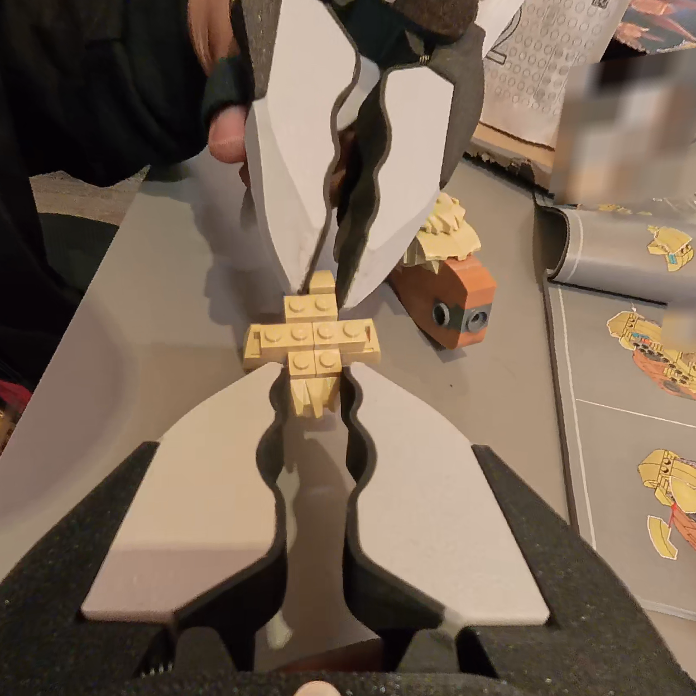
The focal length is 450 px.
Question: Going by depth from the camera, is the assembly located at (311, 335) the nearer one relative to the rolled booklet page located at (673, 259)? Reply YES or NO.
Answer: YES.

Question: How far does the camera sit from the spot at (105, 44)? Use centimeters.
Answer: Around 24.7 centimeters.

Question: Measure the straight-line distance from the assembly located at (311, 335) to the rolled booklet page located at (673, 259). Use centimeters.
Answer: Around 24.2 centimeters.

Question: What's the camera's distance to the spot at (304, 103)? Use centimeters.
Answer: Around 14.5 centimeters.

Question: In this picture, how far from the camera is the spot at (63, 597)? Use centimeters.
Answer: Around 5.8 centimeters.

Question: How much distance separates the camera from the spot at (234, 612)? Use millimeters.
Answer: Around 63 millimeters.

